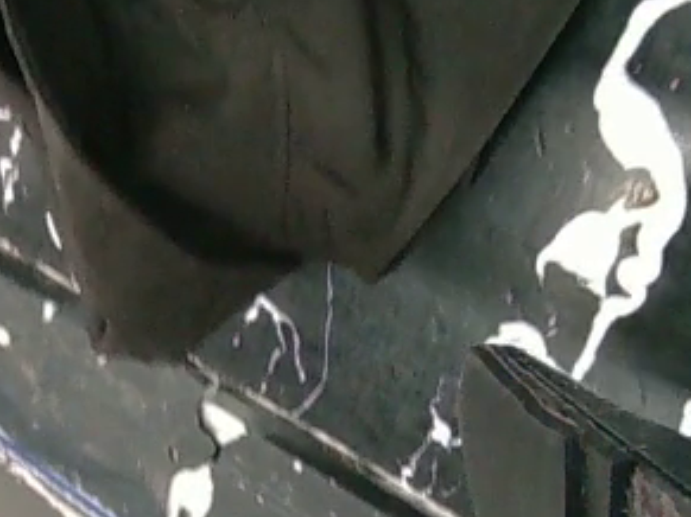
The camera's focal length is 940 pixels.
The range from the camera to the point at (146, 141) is 20 cm.
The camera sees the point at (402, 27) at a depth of 20 cm.
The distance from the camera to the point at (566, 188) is 20 cm.
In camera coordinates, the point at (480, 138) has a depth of 20 cm.
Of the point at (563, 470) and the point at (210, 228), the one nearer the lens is the point at (563, 470).
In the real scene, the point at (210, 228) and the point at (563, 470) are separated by 11 cm, point to point.
